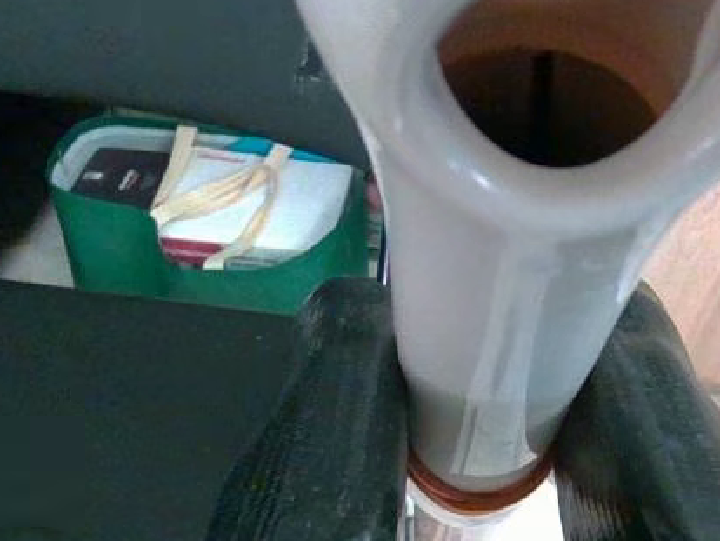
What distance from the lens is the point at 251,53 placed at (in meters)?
0.344

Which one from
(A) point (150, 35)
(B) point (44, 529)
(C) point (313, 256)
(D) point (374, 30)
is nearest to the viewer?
(D) point (374, 30)

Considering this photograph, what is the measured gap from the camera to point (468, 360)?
0.066 m

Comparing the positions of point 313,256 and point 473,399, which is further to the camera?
point 313,256

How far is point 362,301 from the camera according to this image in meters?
0.082

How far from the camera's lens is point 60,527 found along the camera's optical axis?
40.2 centimetres

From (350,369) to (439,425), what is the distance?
1.4 centimetres

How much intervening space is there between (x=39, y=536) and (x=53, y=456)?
1.98 inches

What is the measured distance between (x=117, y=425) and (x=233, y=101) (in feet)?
0.717

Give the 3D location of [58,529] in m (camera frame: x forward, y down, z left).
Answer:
(0.401, 0.141, 0.163)

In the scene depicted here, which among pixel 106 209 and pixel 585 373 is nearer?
pixel 585 373

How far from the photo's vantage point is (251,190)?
86.5 cm

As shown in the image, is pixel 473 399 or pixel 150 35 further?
pixel 150 35

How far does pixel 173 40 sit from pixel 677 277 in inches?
22.85

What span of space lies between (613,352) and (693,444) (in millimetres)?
14

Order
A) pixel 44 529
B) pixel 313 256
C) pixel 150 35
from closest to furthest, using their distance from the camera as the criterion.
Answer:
1. pixel 150 35
2. pixel 44 529
3. pixel 313 256

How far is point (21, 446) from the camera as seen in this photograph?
0.439 m

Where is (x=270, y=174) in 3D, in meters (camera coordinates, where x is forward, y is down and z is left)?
(0.881, -0.116, 0.107)

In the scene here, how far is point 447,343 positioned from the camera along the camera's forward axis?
2.60 inches

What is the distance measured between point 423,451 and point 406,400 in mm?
11

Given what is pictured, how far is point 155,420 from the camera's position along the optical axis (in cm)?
45.2

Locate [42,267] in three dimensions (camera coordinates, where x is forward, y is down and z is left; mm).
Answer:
(1056, -5, 450)

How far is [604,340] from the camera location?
6.7 centimetres
